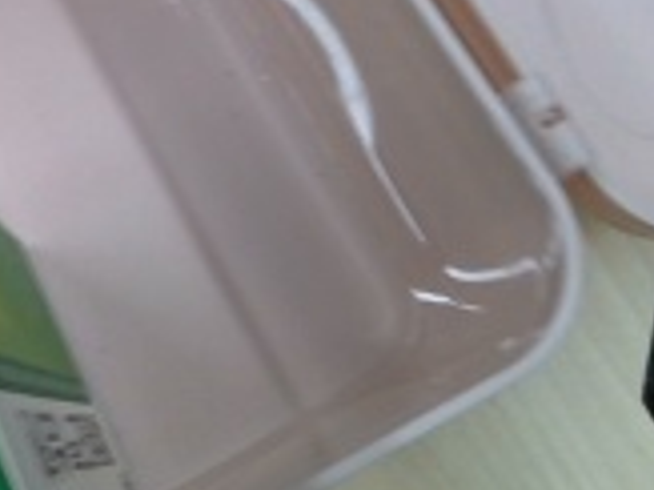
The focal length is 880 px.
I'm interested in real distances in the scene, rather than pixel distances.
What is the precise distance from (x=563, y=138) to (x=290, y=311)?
13.8cm

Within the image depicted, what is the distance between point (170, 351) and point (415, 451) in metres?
0.083

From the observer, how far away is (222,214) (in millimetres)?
288

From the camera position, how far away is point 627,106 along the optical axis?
0.205 m

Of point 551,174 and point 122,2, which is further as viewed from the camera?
point 122,2

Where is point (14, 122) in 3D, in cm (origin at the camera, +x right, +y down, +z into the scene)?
(-10.7, -4.2, 28.6)

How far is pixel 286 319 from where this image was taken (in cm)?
28.5

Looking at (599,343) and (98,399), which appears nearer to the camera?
(98,399)

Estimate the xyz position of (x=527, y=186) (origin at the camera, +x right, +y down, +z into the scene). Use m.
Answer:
(0.037, -0.011, 0.170)

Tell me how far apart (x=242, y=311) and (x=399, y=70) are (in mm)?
115

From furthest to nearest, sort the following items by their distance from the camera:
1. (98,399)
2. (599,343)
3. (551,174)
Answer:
(599,343) > (98,399) > (551,174)

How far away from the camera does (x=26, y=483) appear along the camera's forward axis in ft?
0.446

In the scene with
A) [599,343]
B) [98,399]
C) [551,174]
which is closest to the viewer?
[551,174]

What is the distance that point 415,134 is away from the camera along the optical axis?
0.674 feet

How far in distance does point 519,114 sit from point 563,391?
14.8 cm

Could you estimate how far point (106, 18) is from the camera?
296mm

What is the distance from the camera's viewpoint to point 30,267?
0.268m

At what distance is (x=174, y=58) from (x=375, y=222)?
0.291 ft

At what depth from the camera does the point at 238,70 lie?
0.298 meters

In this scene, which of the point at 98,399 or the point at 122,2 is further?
the point at 122,2

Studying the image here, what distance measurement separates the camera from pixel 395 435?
15.8 cm

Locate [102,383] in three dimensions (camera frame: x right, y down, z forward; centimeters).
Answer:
(-7.2, 4.4, 27.5)

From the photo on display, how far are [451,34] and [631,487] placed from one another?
17.9 cm
